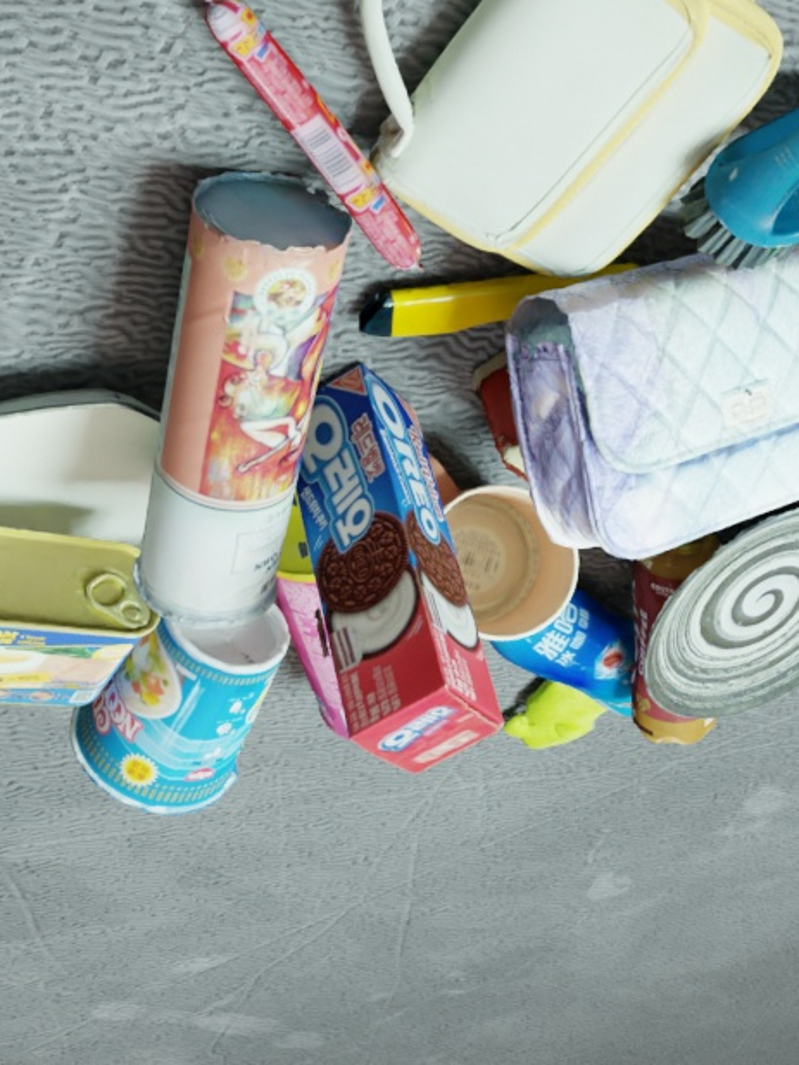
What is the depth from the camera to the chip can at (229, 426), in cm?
73.4
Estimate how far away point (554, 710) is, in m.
1.149
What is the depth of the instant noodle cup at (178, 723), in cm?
87.2
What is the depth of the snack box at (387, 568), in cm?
78.4
